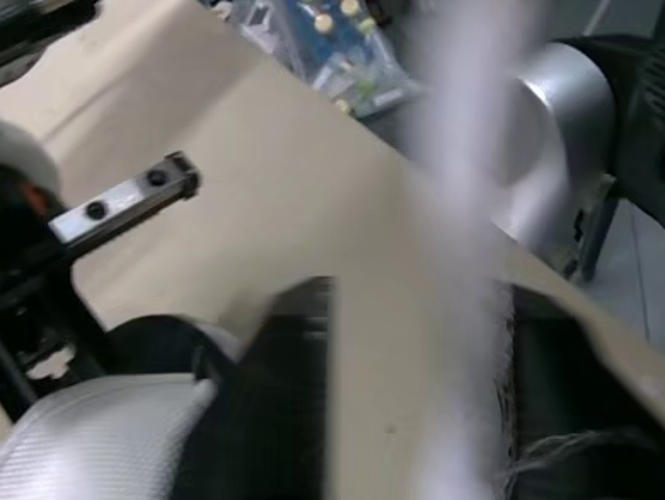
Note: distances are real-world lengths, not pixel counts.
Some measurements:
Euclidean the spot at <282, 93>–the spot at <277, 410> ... 20.9 centimeters
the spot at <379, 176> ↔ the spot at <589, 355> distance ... 15.1 centimeters
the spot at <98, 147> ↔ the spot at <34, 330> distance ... 13.3 centimeters
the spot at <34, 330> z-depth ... 17.1 centimeters
